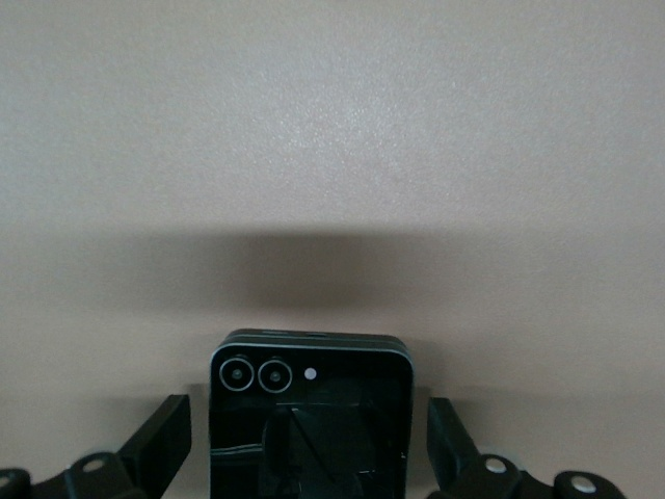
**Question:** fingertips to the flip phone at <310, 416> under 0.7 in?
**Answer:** nope

